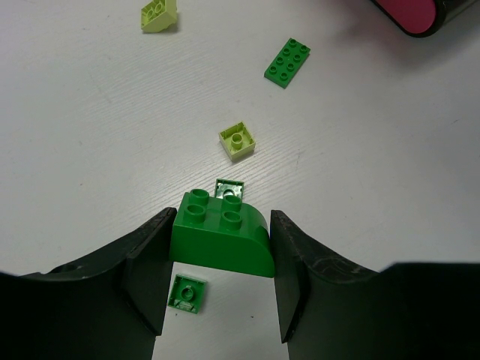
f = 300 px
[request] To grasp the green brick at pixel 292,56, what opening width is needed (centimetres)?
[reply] I'd put it at 3.2 cm.
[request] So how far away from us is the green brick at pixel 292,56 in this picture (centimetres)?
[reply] It's about 37.8 cm away.
